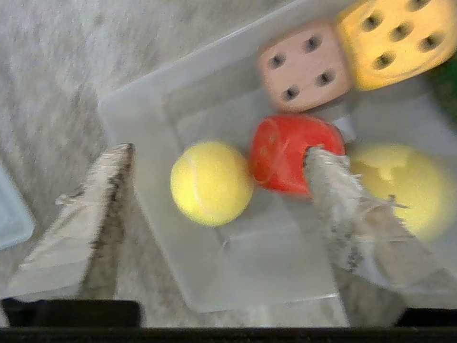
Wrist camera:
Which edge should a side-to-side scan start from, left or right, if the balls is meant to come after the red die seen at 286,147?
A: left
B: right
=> B
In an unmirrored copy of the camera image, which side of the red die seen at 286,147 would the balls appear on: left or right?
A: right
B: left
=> B
